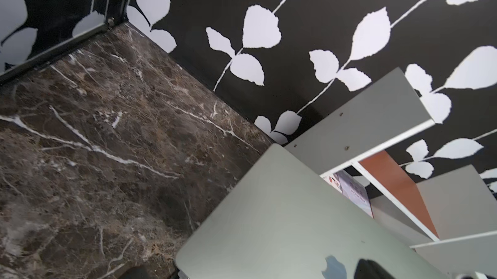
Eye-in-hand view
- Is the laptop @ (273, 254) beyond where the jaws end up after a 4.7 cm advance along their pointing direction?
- yep
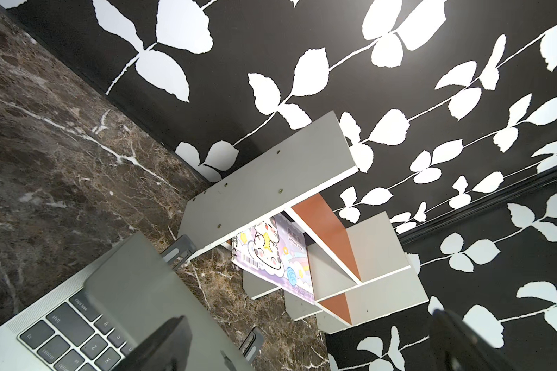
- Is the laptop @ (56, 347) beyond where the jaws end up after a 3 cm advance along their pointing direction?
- yep
